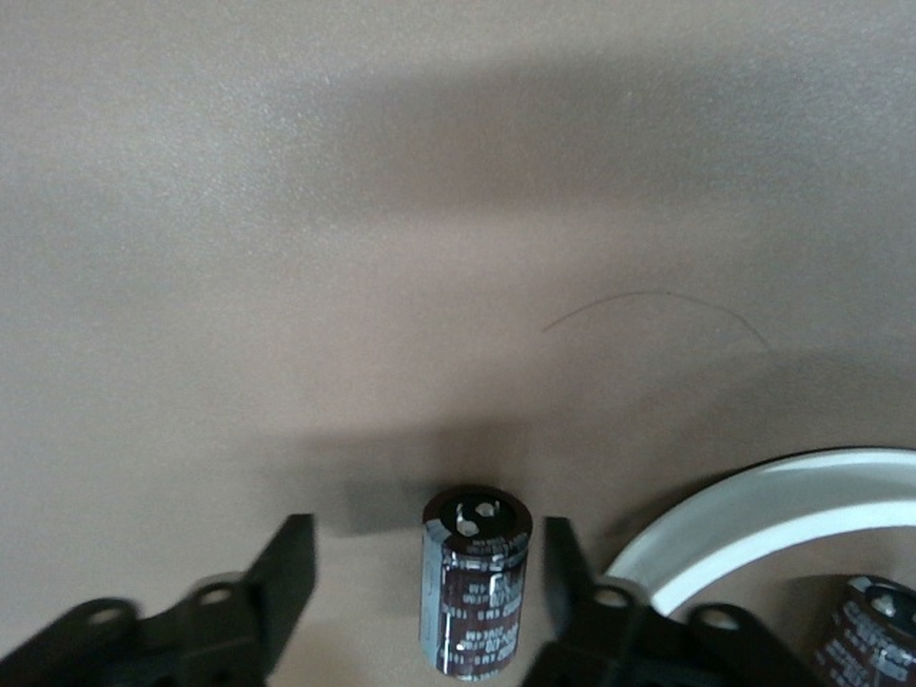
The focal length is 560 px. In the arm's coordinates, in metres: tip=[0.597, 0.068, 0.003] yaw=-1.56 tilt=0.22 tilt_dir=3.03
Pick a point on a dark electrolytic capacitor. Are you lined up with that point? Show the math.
Dark electrolytic capacitor: pixel (475, 598)
Going straight down, the gripper lands at: (427, 559)
Offset right in the picture: about 0.015 m
Offset up in the picture: about 0.002 m
Picture right, in the arm's axes = (cos(yaw), sin(yaw)) = (cos(-1.56), sin(-1.56)) = (0.011, -1.000)
Picture up, in the arm's axes = (-sin(yaw), cos(yaw)) = (1.000, 0.011)
Move = offset right * picture right + offset up * picture up = 0.015 * (0.011, -1.000) + 0.002 * (1.000, 0.011) = (0.002, -0.015) m
Goal = tip + move = (0.597, 0.068) + (0.002, -0.015) = (0.599, 0.053) m
Distance to move = sqrt(0.002^2 + (-0.015)^2) = 0.015 m
Lined up (within 0.02 m)? 0.015 < 0.02, so yes
